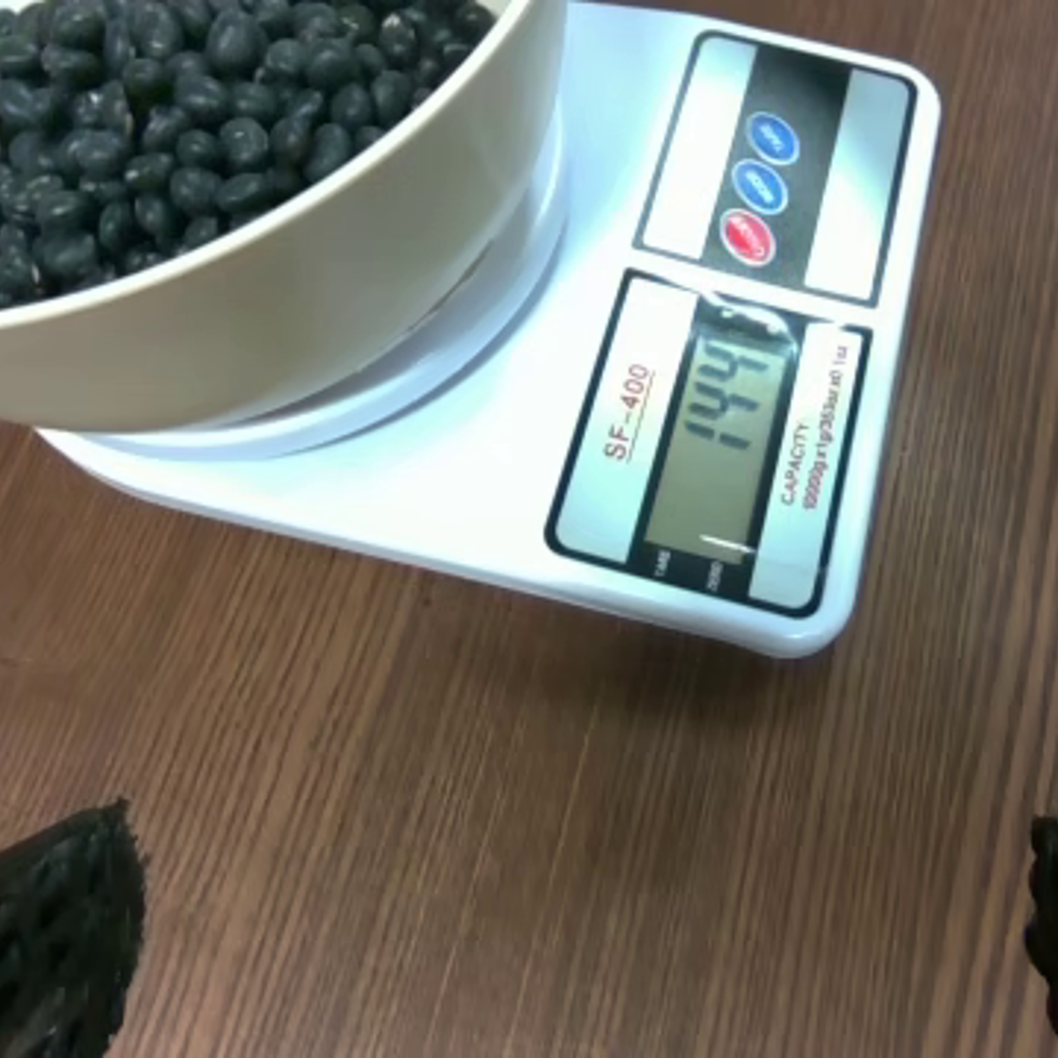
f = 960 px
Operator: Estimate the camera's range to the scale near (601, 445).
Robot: Around 20 cm.
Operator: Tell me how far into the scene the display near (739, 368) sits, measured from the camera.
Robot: About 20 cm from the camera.
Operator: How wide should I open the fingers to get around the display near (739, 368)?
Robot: I'd put it at 2 cm.
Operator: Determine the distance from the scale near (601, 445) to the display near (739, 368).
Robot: Approximately 3 cm.
